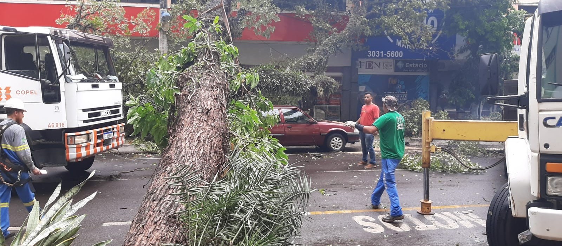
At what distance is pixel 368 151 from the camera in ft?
34.5

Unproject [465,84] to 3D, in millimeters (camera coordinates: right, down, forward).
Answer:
(7926, -1670, 17922)

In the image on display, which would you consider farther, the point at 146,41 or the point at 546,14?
the point at 146,41

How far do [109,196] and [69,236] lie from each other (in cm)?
541

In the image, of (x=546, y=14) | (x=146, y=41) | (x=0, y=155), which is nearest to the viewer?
(x=546, y=14)

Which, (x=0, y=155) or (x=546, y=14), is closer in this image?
(x=546, y=14)

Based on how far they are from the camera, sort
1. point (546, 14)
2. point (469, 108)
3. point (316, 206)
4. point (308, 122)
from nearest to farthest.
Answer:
point (546, 14) → point (316, 206) → point (308, 122) → point (469, 108)

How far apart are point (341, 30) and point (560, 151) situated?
14239mm

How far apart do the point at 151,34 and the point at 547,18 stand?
13.9m

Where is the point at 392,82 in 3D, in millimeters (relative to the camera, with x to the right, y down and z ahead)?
(4986, -1829, 18625)

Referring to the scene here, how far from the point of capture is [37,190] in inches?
309

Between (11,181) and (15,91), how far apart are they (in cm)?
263

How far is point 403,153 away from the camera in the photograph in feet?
20.0

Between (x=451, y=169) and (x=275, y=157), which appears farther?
(x=451, y=169)

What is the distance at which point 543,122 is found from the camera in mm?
3152

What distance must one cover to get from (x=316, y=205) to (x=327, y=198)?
536 mm

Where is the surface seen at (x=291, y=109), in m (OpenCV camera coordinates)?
(0.30, -0.39, 12.30)

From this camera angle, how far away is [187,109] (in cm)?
447

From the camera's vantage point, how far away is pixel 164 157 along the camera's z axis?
379cm

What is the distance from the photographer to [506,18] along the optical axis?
16516 millimetres

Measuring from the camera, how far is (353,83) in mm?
17969

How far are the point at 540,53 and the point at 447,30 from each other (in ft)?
48.7

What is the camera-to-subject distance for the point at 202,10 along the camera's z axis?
40.2 ft
